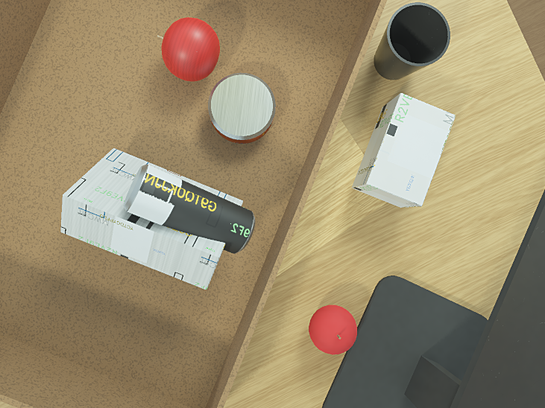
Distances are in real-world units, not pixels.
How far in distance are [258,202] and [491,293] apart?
0.341 meters

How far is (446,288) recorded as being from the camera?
564mm

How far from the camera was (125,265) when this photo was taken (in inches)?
20.85

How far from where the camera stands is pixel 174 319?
532 millimetres

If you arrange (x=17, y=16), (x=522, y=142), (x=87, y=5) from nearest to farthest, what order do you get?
(x=17, y=16) < (x=87, y=5) < (x=522, y=142)

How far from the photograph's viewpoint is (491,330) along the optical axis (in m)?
0.429

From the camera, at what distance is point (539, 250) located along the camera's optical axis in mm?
416

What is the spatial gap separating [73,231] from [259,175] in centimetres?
23.5

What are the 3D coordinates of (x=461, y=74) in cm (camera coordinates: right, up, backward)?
(26.0, 17.8, -57.5)

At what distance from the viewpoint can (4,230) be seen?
1.704 ft

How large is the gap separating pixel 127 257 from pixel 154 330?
133 millimetres

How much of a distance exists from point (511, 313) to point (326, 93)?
337 mm

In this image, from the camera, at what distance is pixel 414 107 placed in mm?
498

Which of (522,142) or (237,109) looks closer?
(237,109)

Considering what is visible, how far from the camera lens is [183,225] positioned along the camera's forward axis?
42.4 cm

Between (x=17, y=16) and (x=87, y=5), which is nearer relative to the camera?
(x=17, y=16)

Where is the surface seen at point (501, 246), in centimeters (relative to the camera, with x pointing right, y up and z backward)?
(31.3, -5.9, -57.2)
